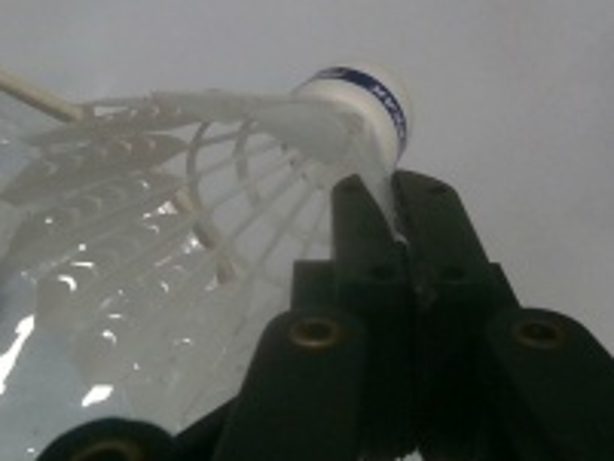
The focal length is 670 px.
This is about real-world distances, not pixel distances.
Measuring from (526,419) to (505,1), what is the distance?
17.50 inches

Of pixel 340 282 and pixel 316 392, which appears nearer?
pixel 316 392

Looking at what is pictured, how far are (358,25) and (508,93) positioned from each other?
0.11m

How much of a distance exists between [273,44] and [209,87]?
50mm

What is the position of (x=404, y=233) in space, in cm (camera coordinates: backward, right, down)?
(-9.9, 1.5, 0.0)

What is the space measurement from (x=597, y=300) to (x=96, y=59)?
34.0 centimetres

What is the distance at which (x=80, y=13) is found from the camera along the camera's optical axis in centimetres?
37.9

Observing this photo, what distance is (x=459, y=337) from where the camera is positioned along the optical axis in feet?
0.26

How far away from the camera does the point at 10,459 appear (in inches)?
12.92

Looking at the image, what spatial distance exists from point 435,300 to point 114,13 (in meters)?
0.36

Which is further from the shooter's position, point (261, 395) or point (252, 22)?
point (252, 22)

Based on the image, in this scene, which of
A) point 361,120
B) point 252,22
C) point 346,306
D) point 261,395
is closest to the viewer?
point 261,395

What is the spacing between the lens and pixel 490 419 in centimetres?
7.2

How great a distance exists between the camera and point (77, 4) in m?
0.38

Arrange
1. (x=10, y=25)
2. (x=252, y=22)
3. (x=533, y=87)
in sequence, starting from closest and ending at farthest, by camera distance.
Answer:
1. (x=10, y=25)
2. (x=252, y=22)
3. (x=533, y=87)

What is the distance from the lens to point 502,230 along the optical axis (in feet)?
1.36

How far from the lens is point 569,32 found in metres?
0.46

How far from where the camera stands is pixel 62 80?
1.214 ft

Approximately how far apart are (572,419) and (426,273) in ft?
0.10

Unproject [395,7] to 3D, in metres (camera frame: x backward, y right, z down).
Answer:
(-0.429, 0.059, -0.148)

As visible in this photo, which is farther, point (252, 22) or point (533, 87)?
point (533, 87)

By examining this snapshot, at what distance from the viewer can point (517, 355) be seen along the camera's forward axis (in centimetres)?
6.8

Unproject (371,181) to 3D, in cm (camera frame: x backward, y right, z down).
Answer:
(-13.3, 1.3, -1.0)
